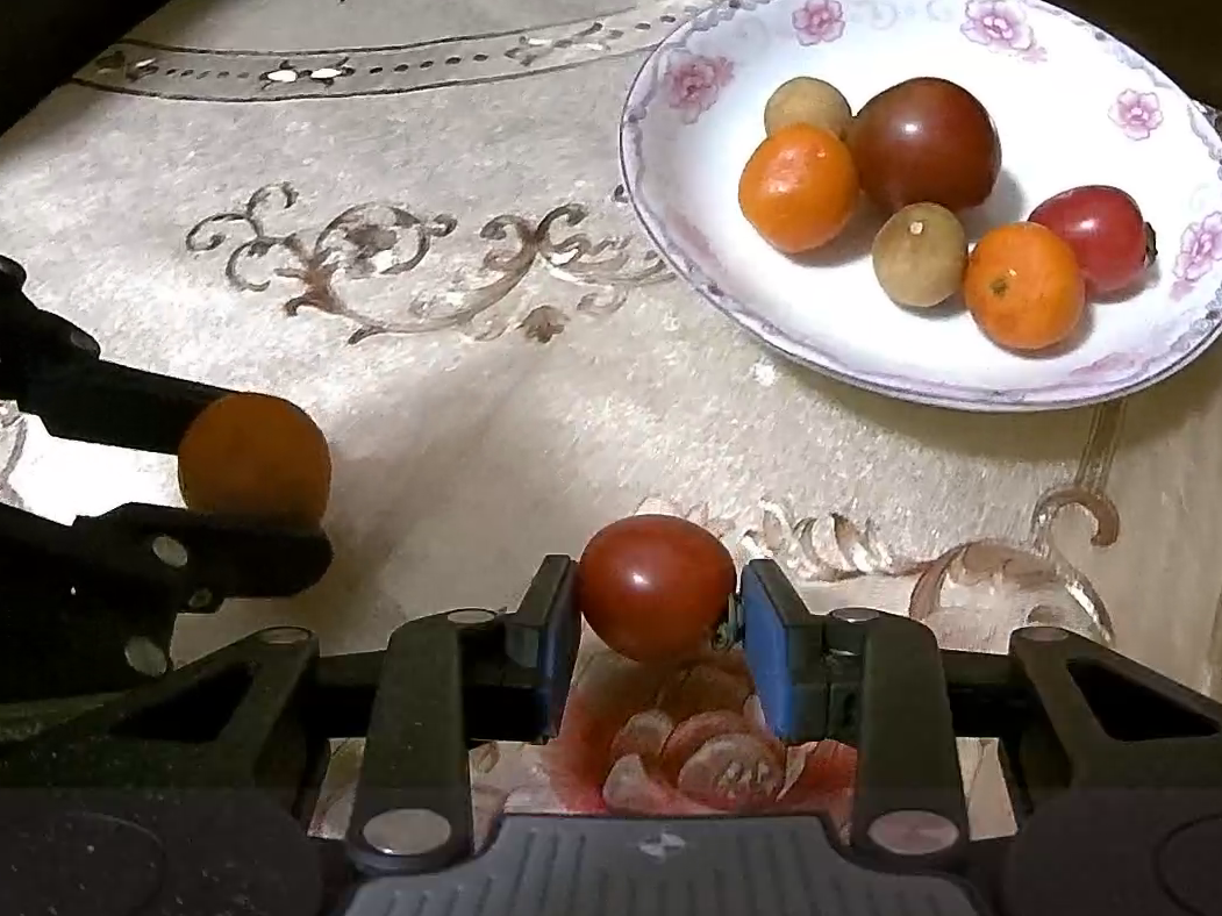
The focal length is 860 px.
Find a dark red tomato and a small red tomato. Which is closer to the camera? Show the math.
Dark red tomato: pixel (651, 577), depth: about 13.7 cm
Small red tomato: pixel (1103, 226), depth: about 20.2 cm
Compare the depths: 13.7 < 20.2
Closer: dark red tomato
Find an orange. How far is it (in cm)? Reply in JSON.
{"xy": [1026, 293], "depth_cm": 19.3}
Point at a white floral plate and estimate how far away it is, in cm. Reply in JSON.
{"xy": [1078, 109], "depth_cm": 25.6}
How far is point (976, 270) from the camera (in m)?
0.203
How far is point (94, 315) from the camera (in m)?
0.239
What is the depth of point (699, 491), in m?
0.203
